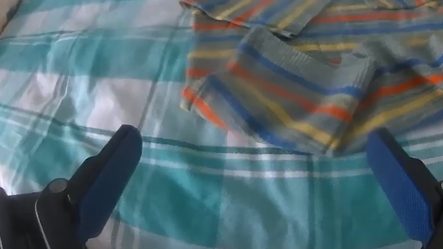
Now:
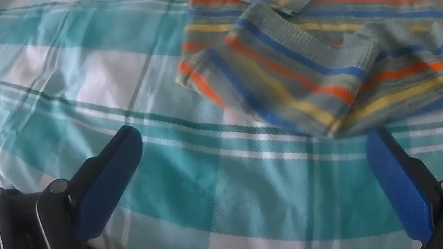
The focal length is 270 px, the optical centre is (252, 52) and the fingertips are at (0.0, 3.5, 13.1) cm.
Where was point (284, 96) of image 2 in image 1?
[284, 117]
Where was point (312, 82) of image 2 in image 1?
[310, 103]
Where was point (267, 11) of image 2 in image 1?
[267, 35]
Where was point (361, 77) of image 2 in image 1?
[358, 96]
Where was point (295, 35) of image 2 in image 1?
[293, 57]
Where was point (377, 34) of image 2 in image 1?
[373, 52]
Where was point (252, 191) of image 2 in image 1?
[254, 208]
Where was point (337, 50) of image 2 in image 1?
[334, 69]
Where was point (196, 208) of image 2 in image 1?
[201, 226]
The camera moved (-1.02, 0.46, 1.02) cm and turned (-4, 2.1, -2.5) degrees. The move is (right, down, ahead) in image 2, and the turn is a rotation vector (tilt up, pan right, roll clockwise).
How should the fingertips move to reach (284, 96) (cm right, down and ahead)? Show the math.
In image 1: (284, 117)
Lens distortion: small
Corrected for the turn = (284, 117) rotated by (4, -2.1, 2.5) degrees = (271, 98)
Parallax in x = 271 - 284 = -13 px
Pixels from centre = 271 - 252 = 19 px
Depth = (focal length * move right - pixels from centre * move ahead) / parallax = (270 * (-1.02) - 19 * 1.02) / (-13) = (-275.4 - 19.38) / (-13) = -294.78 / (-13) = 22.7 cm
Right of the camera = (x - centre x) * depth / focal length = (284 - 252) * 22.7 / 270 = 2.7 cm
Down from the camera = (y - centre y) * depth / focal length = (96 - 52) * 22.7 / 270 = 3.7 cm
Offset = (right, down, depth) - fingertips = (2.7, 3.7, 22.7) - (0.0, 3.5, 13.1) = (2.7, 0.2, 9.6) cm
Is that point where the fingertips would close? no
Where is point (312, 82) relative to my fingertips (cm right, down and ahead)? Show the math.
In image 1: (310, 103)
Lens distortion: too large to triangulate
Depth ≈ 23.8 cm
Right of the camera ≈ 5.4 cm
Down from the camera ≈ 2.8 cm
Offset = (right, down, depth) - fingertips = (5.4, 2.8, 23.8) - (0.0, 3.5, 13.1) = (5.4, -0.7, 10.7) cm
Is that point where the fingertips would close? no
